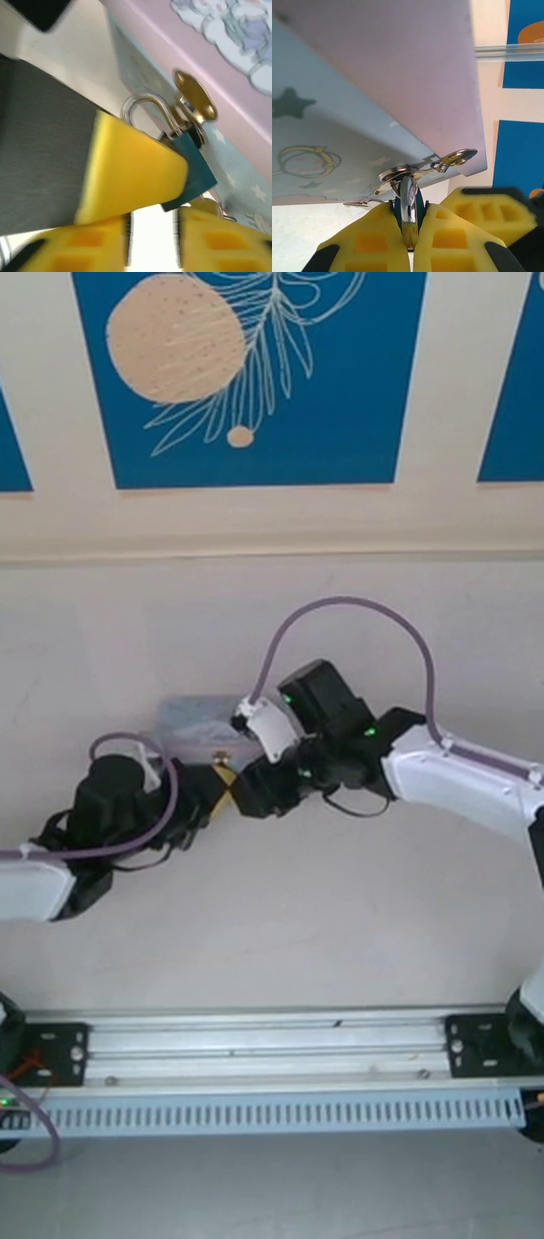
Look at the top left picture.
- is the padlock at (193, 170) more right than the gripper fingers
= yes
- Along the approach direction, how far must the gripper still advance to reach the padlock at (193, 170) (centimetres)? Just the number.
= 1.0
